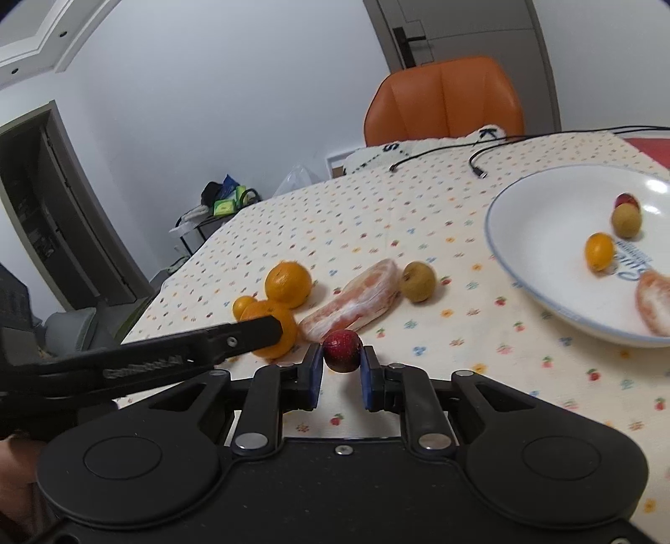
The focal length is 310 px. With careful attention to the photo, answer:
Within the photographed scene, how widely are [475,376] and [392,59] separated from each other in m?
1.667

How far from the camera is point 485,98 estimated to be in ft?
2.175

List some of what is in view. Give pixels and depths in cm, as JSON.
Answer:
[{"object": "dark red fruit", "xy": [342, 350], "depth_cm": 13.3}, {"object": "white bowl", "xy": [540, 234], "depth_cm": 20.4}, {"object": "small orange fruit", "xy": [600, 250], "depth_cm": 14.9}]

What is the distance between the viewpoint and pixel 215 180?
74.79 inches

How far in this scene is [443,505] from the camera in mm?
39

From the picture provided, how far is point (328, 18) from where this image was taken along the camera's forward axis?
1.209 meters

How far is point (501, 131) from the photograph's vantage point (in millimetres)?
634

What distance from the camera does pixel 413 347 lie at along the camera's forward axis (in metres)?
0.182

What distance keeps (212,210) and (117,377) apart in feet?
6.402

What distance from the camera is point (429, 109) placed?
79.0 centimetres

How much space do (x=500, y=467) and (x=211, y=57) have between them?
206.3 centimetres

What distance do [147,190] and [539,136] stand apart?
2515 mm

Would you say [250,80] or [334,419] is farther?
[250,80]

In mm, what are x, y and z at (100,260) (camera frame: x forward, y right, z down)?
(2249, -2267, -148)

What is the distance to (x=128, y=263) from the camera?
7.380 ft

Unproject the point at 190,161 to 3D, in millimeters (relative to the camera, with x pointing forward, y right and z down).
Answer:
(1840, -1044, -776)

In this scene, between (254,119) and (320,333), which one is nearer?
(320,333)

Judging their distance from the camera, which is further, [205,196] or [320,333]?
[205,196]
